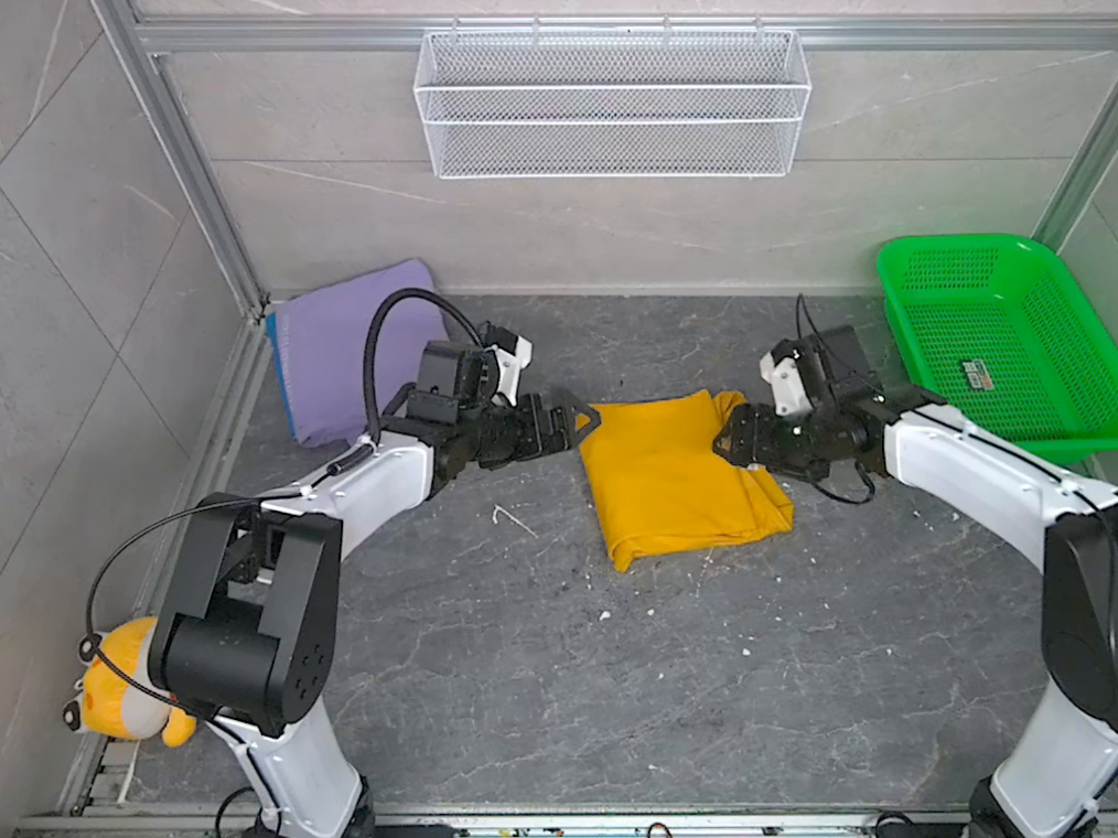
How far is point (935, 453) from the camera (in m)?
0.62
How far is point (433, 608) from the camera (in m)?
0.92
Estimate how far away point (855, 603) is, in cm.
92.4
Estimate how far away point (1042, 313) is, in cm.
115.6
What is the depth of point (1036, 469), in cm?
56.4
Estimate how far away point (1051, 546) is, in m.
0.50
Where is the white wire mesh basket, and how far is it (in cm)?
(483, 113), 90.0 cm
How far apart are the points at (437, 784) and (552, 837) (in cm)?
12.5
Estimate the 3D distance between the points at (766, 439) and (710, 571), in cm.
20.2
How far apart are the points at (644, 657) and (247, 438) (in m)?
0.60
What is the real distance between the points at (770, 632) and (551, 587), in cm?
25.2
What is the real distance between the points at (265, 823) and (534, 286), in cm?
80.2
